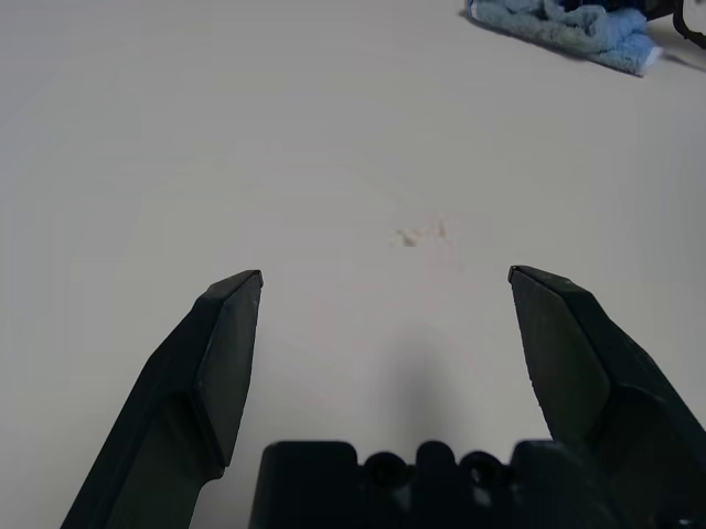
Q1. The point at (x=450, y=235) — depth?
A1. about 24.8 centimetres

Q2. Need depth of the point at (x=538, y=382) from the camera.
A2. about 10.7 centimetres

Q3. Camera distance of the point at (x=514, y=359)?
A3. about 20.0 centimetres

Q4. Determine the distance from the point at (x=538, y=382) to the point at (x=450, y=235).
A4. about 14.9 centimetres

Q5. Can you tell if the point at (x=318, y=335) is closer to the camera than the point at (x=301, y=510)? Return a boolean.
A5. false

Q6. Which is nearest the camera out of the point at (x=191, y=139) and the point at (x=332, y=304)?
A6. the point at (x=332, y=304)

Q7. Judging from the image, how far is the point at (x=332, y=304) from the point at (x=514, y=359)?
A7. about 8.8 centimetres

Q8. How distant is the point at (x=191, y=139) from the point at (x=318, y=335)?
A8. about 16.1 centimetres

